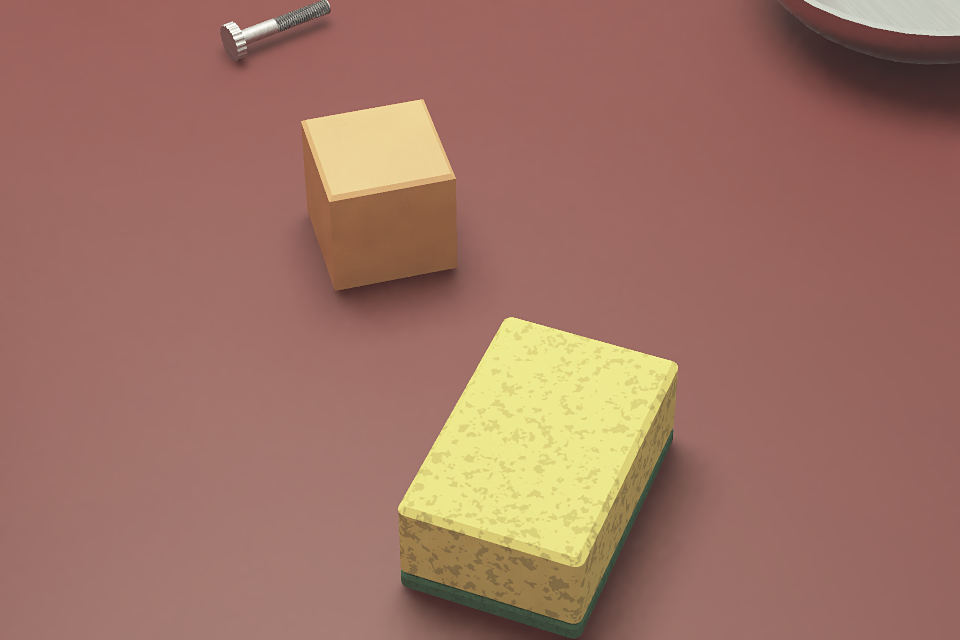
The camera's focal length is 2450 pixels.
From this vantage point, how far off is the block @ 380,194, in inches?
Depth: 32.0 in.

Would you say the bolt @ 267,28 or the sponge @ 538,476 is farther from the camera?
Farther: the bolt

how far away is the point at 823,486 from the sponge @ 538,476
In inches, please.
I'd say 4.0 in.

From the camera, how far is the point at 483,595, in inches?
It's roughly 28.8 in from the lens.

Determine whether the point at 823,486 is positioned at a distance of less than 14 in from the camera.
Nope.

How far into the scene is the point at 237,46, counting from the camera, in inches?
Approximately 36.2 in.

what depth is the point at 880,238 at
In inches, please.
That's 33.7 in.

